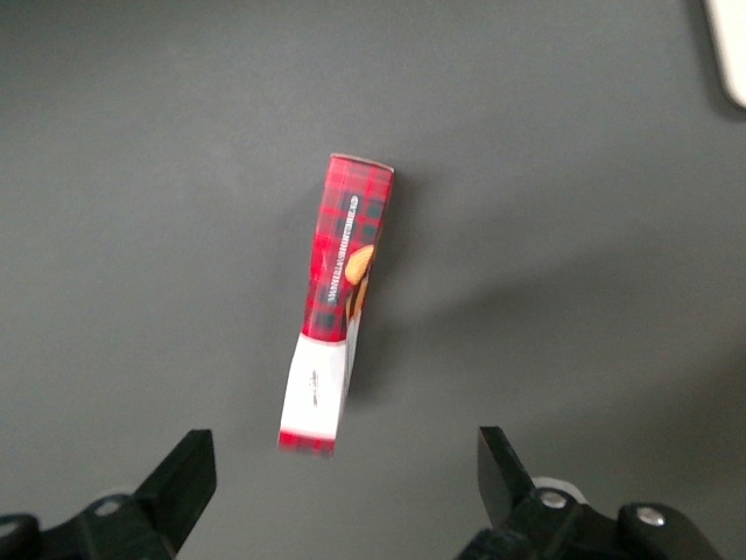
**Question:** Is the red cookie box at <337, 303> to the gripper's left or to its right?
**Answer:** left

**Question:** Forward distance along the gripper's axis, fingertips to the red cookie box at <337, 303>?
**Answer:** 14.0cm

